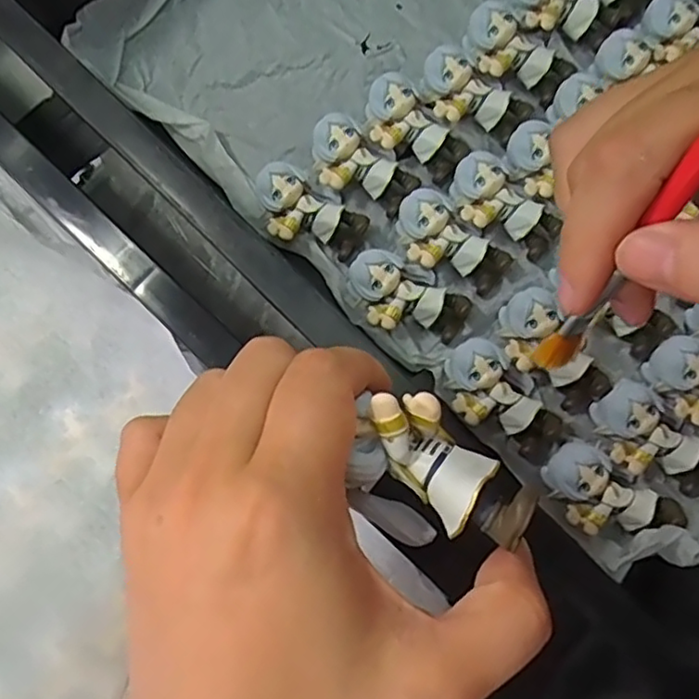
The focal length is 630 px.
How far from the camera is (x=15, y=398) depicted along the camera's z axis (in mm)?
309

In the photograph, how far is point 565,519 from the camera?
0.307m

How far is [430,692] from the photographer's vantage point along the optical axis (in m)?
0.138

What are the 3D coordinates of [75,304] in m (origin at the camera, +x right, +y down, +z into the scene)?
(-0.134, -0.022, 0.309)

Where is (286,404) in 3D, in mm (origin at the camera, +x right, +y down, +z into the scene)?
(-15, 13, 150)

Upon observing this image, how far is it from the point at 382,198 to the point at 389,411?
8.47 inches

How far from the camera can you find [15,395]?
1.015ft

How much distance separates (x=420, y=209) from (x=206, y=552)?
227 mm

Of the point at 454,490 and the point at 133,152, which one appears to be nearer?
the point at 454,490

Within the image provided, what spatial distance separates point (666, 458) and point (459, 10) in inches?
10.87

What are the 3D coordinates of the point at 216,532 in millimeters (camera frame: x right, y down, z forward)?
(-29, 40, 140)

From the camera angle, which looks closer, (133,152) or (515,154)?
(133,152)

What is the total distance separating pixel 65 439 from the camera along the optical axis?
12.05 inches

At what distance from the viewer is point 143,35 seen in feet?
1.212

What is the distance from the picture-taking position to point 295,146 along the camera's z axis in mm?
361

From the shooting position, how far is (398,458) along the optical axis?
0.525 feet

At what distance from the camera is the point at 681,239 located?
13.5 centimetres

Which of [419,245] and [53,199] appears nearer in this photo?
[53,199]

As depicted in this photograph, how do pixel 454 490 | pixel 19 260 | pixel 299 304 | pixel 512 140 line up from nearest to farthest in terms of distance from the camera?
1. pixel 454 490
2. pixel 299 304
3. pixel 19 260
4. pixel 512 140

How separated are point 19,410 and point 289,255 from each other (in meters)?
0.156

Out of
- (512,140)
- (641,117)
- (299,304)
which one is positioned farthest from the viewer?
(512,140)

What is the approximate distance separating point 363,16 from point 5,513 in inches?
13.09

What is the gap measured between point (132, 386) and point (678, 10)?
0.348 m
